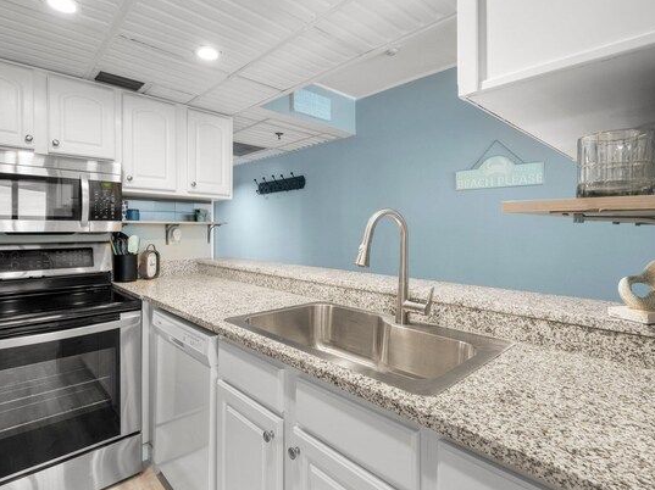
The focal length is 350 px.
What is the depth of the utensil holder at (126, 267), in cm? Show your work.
Edge pixels: (125, 253), (125, 282)
Physical size ≈ 19.4 cm
Size in pixels = 282 − 253 = 29 px
Distance from the camera = focal length × physical size / size in pixels = 350 × 19.4 / 29 = 234.1 cm
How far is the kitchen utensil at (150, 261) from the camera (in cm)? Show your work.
Edge pixels: (149, 244), (149, 279)
Physical size ≈ 24.9 cm
Size in pixels = 279 − 244 = 35 px
Distance from the camera = focal length × physical size / size in pixels = 350 × 24.9 / 35 = 249.0 cm
